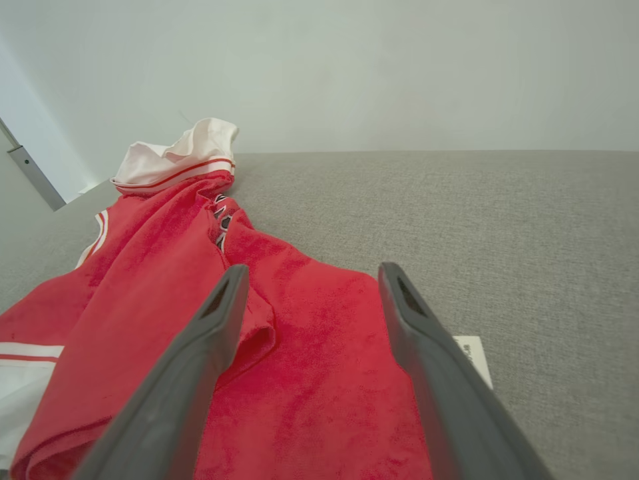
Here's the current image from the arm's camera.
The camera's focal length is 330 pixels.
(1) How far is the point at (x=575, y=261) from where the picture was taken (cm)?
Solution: 18.5
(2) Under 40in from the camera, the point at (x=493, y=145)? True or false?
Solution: true
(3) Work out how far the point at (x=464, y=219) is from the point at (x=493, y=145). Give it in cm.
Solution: 34.5
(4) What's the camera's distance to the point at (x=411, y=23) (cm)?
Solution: 47.3
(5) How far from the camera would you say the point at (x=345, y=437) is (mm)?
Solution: 135
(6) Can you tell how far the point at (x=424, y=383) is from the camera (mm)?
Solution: 74
